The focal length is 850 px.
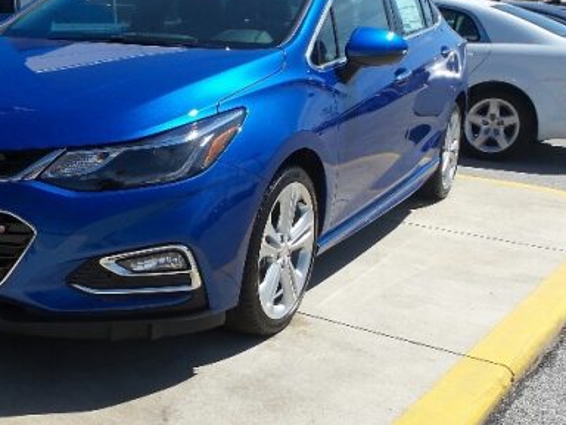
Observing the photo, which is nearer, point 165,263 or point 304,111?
point 165,263

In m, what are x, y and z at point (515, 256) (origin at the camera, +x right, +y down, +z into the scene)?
(1.37, 0.27, 5.24)

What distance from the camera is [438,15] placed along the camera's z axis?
20.4ft

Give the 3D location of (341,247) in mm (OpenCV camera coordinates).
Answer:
(347, 213, 5225)

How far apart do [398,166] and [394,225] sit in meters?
0.94

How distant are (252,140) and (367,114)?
1180 mm

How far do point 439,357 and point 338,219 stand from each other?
87cm

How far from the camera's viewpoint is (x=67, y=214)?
2.82 metres

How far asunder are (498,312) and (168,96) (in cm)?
207

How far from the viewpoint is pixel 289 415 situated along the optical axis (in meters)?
3.09

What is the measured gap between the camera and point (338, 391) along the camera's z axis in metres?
3.29

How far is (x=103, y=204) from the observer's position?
2.86 m

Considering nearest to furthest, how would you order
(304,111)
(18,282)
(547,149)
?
(18,282) < (304,111) < (547,149)

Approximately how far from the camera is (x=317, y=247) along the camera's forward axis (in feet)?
12.9

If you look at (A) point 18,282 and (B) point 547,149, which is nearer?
(A) point 18,282

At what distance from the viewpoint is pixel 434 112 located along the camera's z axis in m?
5.54

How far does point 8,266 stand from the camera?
2.86 m

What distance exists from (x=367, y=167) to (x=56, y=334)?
2023 millimetres

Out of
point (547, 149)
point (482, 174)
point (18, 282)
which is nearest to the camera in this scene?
point (18, 282)

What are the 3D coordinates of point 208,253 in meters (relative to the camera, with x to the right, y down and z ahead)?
(-0.27, 0.15, 3.08)

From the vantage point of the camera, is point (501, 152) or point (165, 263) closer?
point (165, 263)

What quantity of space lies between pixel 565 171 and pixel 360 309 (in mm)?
4916

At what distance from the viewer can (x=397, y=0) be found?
530 cm
